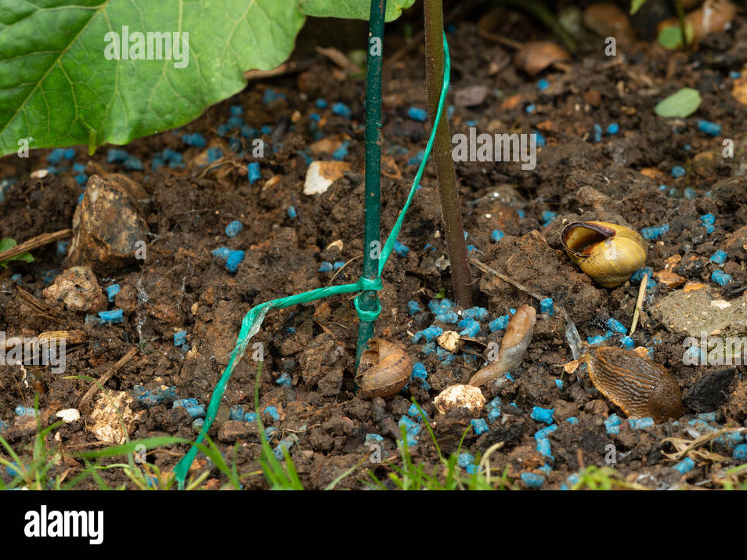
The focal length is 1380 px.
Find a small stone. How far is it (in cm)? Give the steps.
Pixel: (108, 224)
Opposite edges: (96, 269), (121, 175)
Size in pixels = √((121 − 96)² + (269 − 175)²) = 97 px
Actual size ≈ 2.6 cm
Depth = focal length × actual size / size in pixels = 1380 × 2.6 / 97 = 37.0 cm
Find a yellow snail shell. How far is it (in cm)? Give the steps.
Pixel: (604, 251)
Opposite edges: (561, 235), (643, 264)
Size in pixels = √((643 − 561)² + (264 − 235)²) = 87 px
Actual size ≈ 2.2 cm
Depth = focal length × actual size / size in pixels = 1380 × 2.2 / 87 = 34.9 cm
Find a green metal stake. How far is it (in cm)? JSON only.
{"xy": [374, 164], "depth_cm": 32.1}
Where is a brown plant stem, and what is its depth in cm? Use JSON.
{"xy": [442, 119], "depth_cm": 32.7}
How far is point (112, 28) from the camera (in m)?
0.292
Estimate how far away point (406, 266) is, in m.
0.363
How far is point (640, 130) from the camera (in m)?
0.431
